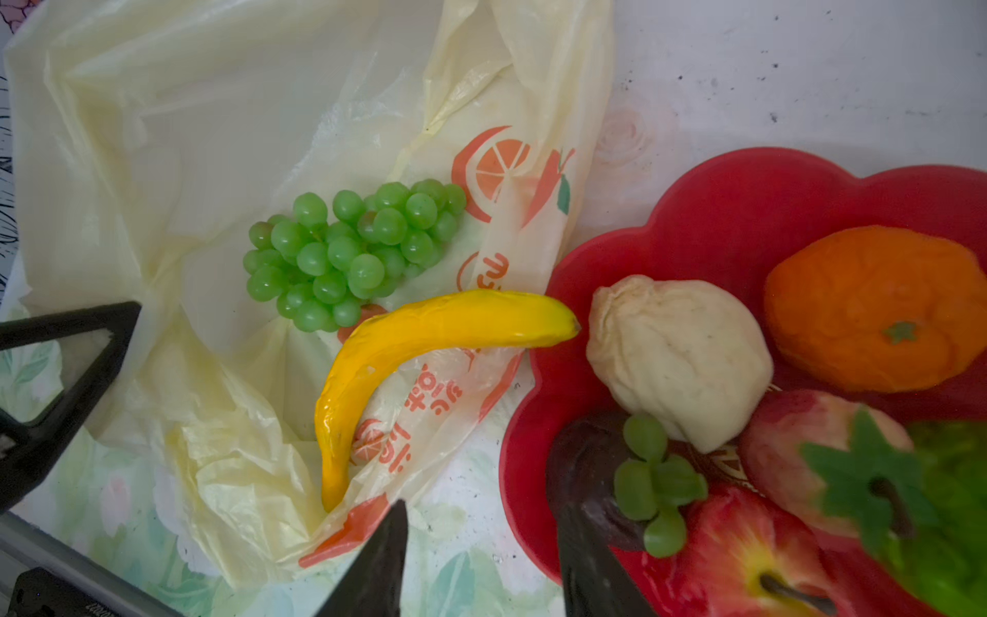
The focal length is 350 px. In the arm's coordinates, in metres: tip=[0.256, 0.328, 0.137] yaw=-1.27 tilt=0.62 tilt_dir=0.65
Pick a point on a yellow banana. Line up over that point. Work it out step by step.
Yellow banana: at (481, 318)
Going straight down, the gripper lands at: (517, 455)
Error right in the picture: about -0.012 m
Error up in the picture: about 0.059 m
Picture right, in the arm's axes = (cos(yaw), sin(yaw)) = (cos(-1.27), sin(-1.27)) = (0.296, -0.955)
Picture up, in the arm's axes = (-sin(yaw), cos(yaw)) = (0.955, 0.296)
Move = error right * picture right + error up * picture up = -0.012 * (0.296, -0.955) + 0.059 * (0.955, 0.296) = (0.053, 0.029) m
New position = tip + move = (0.256, 0.328) + (0.053, 0.029) = (0.309, 0.357) m
Length of the move = sqrt(0.053^2 + 0.029^2) = 0.060 m
Lined up to begin with (within 0.02 m)? 0.060 >= 0.02, so no
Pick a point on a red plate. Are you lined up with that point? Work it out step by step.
Red plate: at (759, 202)
Going straight down, the gripper lands at: (517, 455)
Error right in the picture: about 0.116 m
Error up in the picture: about 0.112 m
Picture right, in the arm's axes = (cos(yaw), sin(yaw)) = (cos(-1.27), sin(-1.27)) = (0.296, -0.955)
Picture up, in the arm's axes = (-sin(yaw), cos(yaw)) = (0.955, 0.296)
Move = error right * picture right + error up * picture up = 0.116 * (0.296, -0.955) + 0.112 * (0.955, 0.296) = (0.141, -0.078) m
New position = tip + move = (0.256, 0.328) + (0.141, -0.078) = (0.397, 0.250) m
Length of the move = sqrt(0.141^2 + (-0.078)^2) = 0.161 m
Lined up (within 0.02 m)? 0.161 >= 0.02, so no
